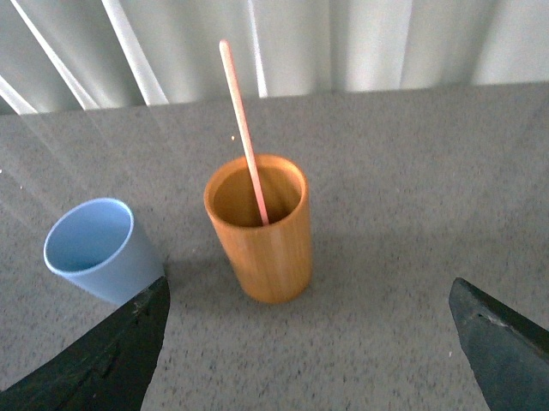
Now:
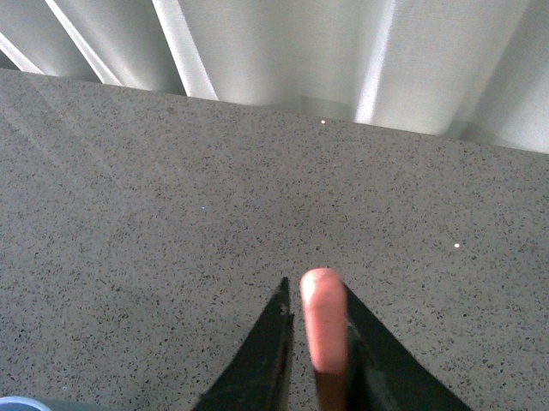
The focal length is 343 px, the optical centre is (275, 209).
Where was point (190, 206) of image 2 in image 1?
[162, 155]
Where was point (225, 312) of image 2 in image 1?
[195, 198]
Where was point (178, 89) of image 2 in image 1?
[140, 100]
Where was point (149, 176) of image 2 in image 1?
[130, 147]
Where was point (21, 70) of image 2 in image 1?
[18, 114]
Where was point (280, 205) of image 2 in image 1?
[219, 141]
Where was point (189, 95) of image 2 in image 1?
[148, 104]
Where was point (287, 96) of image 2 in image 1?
[213, 87]
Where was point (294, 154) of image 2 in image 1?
[223, 115]
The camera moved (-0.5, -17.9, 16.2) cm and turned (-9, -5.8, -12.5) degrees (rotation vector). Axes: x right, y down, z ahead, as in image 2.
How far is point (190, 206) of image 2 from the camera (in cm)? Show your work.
In image 1: (162, 155)
Lens distortion: small
Without the rotation = (162, 155) rotated by (9, 5.8, 12.5) degrees = (216, 80)
Disparity in y = 80 - 206 = -126 px
Pixels from centre = 80 - 209 = -129 px
Depth = (focal length * move down - pixels from centre * move ahead) / disparity = (343 * (-17.9) - (-129) * 16.2) / (-126) = (-6139.7 - (-2089.8)) / (-126) = -4049.9 / (-126) = 32.1 cm
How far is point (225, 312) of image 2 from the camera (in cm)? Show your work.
In image 1: (195, 198)
Lens distortion: small
Without the rotation = (195, 198) rotated by (9, 5.8, 12.5) degrees = (240, 131)
Disparity in y = 131 - 312 = -181 px
Pixels from centre = 131 - 209 = -78 px
Depth = (focal length * move down - pixels from centre * move ahead) / disparity = (343 * (-17.9) - (-78) * 16.2) / (-181) = (-6139.7 - (-1263.6)) / (-181) = -4876.1 / (-181) = 26.9 cm
